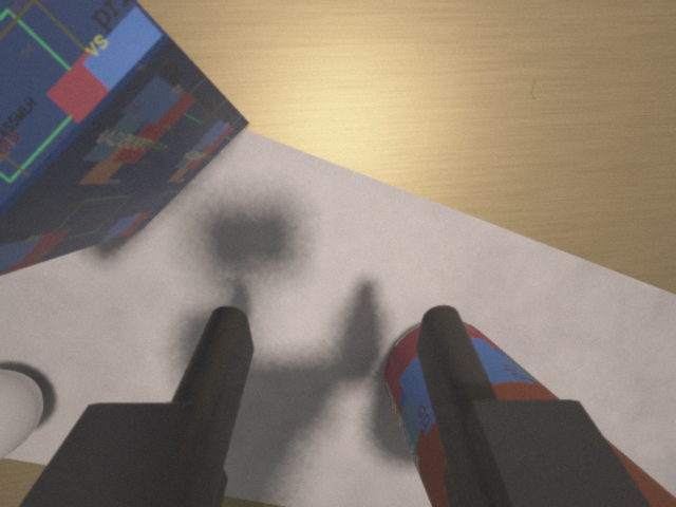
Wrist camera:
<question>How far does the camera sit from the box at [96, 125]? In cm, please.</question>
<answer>6.2 cm</answer>
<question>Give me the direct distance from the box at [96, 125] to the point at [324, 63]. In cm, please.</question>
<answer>11.3 cm</answer>
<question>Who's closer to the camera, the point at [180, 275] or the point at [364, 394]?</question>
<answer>the point at [180, 275]</answer>
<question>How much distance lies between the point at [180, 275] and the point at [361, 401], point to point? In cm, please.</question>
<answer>12.4 cm</answer>
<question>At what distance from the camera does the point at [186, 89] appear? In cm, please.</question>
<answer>7.8 cm</answer>
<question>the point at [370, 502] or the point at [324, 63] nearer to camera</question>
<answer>the point at [324, 63]</answer>
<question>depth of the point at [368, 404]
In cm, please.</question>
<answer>19.0 cm</answer>
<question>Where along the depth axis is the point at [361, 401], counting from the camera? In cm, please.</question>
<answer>18.9 cm</answer>
